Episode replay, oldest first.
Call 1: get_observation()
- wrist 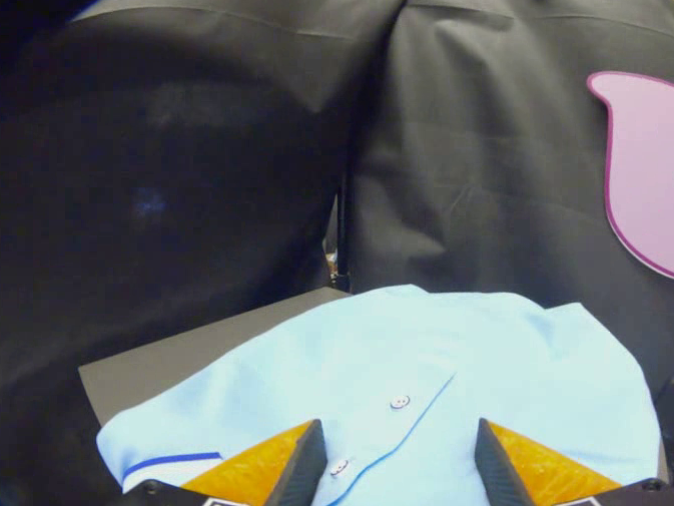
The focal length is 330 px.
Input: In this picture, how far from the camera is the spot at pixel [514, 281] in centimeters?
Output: 36.7 centimetres.
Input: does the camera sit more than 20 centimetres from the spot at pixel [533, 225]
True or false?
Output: True.
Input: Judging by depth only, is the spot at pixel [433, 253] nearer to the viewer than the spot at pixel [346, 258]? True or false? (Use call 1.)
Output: True.
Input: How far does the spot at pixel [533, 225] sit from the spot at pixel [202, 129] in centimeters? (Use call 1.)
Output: 37.2 centimetres.
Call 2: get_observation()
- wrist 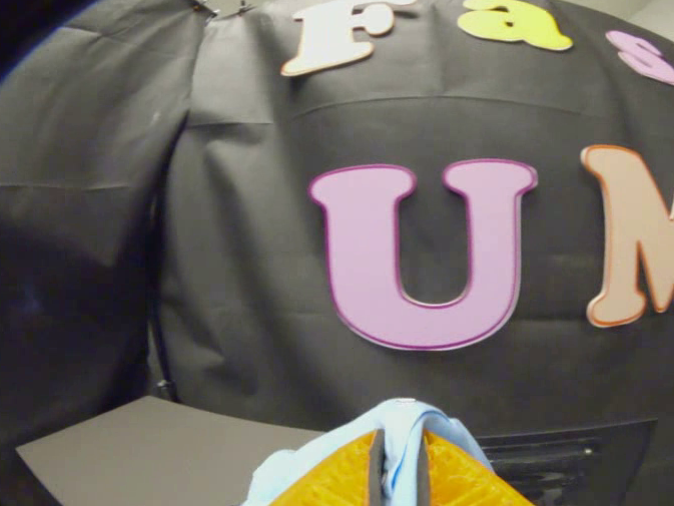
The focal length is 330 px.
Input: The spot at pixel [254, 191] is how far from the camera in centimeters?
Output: 51.0 centimetres.
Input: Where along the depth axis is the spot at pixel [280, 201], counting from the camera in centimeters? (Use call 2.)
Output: 49.7 centimetres.
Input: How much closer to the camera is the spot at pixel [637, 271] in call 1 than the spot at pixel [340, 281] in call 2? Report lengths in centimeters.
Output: 20.0 centimetres.
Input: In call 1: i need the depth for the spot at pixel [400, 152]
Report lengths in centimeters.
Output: 40.7 centimetres.
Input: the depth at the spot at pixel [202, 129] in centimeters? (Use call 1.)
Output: 25.3 centimetres.
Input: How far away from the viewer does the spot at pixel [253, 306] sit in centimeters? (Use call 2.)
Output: 49.9 centimetres.
